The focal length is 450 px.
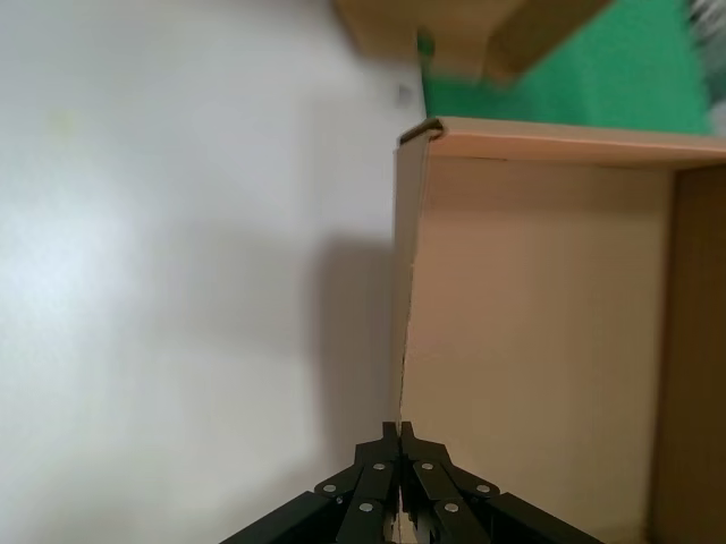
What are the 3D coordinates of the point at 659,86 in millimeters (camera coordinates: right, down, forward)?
(411, -263, 613)

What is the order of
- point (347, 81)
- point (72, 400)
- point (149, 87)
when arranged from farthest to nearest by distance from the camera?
point (347, 81), point (149, 87), point (72, 400)

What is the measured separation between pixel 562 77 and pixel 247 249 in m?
0.40

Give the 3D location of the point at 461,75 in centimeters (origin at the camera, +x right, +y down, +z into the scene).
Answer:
(8.5, -17.7, 39.3)

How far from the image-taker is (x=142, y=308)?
25.1 centimetres

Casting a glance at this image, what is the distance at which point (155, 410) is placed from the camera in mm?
247

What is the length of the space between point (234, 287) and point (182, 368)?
0.06 metres

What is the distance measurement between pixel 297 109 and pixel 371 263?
12.3 centimetres

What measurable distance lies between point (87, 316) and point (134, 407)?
0.06 m

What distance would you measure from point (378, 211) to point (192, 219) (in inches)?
5.17

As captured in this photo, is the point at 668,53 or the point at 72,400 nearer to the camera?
the point at 72,400

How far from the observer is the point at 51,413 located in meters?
0.23

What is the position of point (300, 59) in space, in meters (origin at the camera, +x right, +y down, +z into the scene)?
(-0.048, -0.159, 0.327)

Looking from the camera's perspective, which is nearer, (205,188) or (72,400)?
(72,400)

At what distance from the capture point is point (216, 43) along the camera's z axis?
0.30 m

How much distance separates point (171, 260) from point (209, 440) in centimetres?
10.8

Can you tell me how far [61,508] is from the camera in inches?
8.69

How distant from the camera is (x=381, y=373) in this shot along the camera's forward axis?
32.2 centimetres

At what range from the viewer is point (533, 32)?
390 millimetres

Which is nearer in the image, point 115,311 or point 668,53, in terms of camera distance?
point 115,311

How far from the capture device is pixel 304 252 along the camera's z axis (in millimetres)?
302

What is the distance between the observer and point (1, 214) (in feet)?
0.74

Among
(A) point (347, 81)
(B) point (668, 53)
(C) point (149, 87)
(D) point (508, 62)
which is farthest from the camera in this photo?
(B) point (668, 53)
